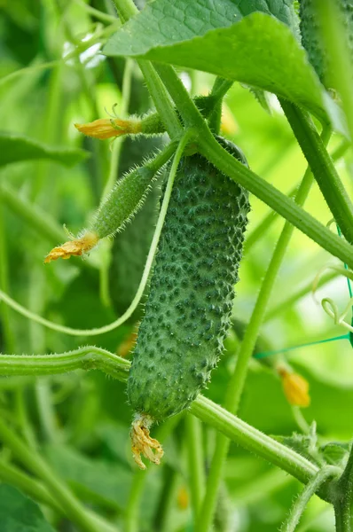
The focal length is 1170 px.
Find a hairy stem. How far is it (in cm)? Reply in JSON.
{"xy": [254, 440], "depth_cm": 45.1}
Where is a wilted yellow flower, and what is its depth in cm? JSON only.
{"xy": [109, 128], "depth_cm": 43.5}
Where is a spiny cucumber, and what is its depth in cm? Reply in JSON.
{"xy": [189, 293], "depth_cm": 41.2}
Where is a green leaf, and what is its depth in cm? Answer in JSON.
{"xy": [233, 55], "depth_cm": 37.4}
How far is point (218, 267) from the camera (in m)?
0.42
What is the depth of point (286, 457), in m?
0.45
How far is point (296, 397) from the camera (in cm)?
56.6
